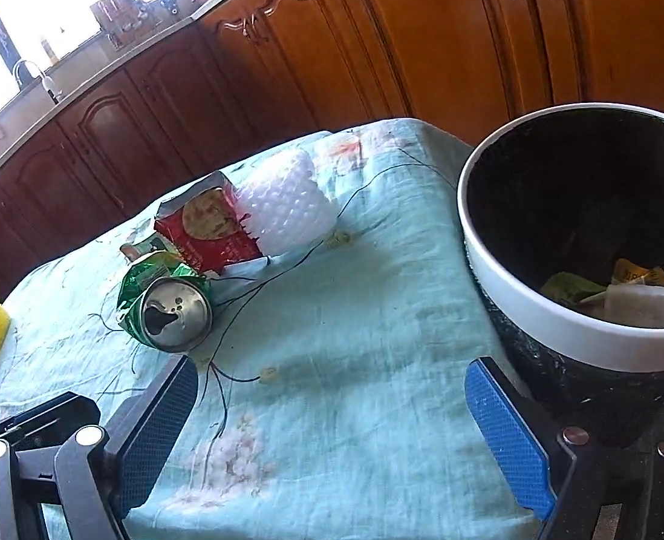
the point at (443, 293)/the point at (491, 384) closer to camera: point at (491, 384)
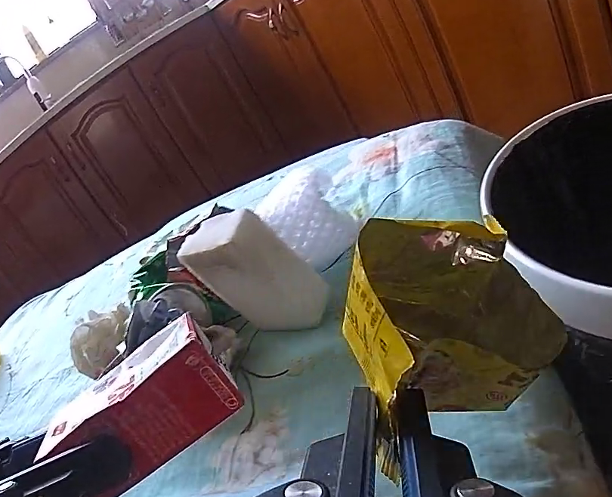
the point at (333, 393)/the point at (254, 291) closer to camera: point at (333, 393)
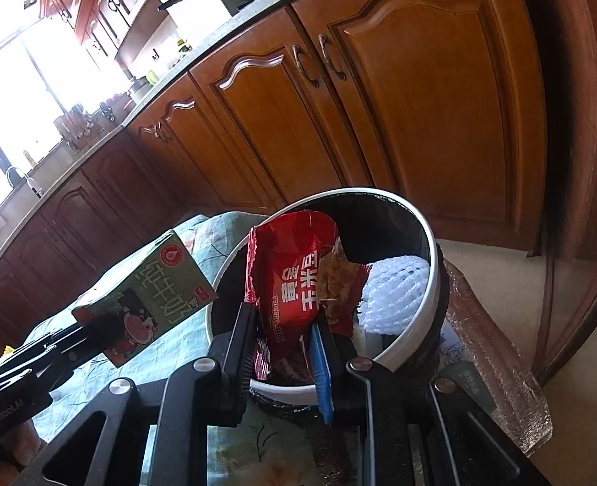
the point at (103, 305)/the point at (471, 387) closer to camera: point at (103, 305)
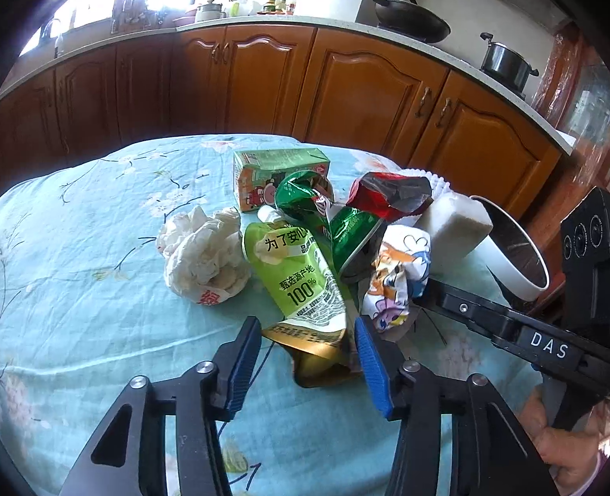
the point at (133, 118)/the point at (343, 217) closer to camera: point at (343, 217)
